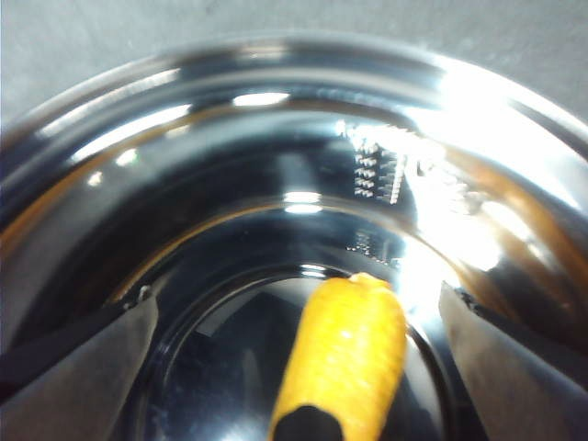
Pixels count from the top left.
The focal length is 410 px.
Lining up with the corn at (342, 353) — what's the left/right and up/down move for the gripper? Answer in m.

right by 0.014; down by 0.019

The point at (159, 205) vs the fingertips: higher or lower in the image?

higher

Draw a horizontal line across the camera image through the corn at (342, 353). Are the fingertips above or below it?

above

